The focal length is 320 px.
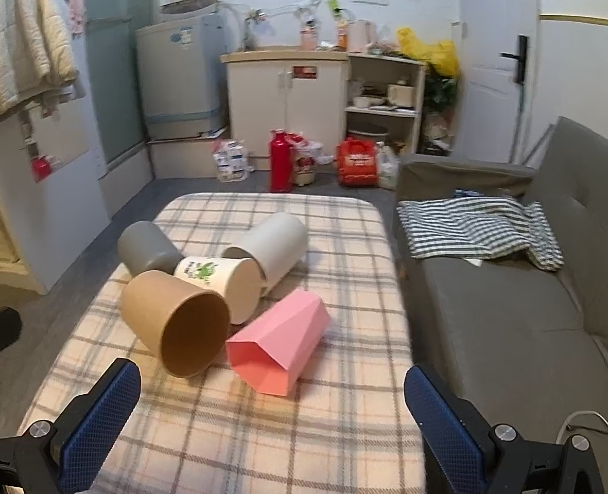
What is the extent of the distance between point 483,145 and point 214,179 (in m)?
1.666

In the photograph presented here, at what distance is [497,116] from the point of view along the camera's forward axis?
4.443ft

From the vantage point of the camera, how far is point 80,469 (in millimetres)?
50

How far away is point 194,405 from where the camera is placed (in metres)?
0.251

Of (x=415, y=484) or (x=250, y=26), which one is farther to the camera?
(x=250, y=26)

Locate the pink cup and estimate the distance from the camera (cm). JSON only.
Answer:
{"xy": [279, 350], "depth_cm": 24.2}

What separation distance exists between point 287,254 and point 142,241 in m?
0.179

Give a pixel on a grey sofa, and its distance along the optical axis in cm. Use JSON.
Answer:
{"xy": [530, 312], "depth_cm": 62.2}

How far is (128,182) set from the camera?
67.55 inches

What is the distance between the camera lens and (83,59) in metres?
1.122

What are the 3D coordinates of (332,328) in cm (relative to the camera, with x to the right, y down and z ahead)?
(3.2, 8.8, 33.7)

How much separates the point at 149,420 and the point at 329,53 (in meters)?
1.905

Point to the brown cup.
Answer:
[175, 329]

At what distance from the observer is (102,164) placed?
144.4 cm

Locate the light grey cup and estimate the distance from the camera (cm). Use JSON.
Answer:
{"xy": [275, 246], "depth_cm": 37.0}

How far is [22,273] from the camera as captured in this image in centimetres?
98.9

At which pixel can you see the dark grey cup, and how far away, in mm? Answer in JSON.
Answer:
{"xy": [148, 246], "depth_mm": 342}

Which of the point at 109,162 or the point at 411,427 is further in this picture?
the point at 109,162

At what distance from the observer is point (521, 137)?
3.621 ft

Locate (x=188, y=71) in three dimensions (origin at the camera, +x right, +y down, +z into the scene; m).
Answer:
(-0.656, -1.063, 1.599)

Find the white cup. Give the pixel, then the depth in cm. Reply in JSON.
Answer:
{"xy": [222, 284], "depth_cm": 29.9}

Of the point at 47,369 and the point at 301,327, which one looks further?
the point at 47,369

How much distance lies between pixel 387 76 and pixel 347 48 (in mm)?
327
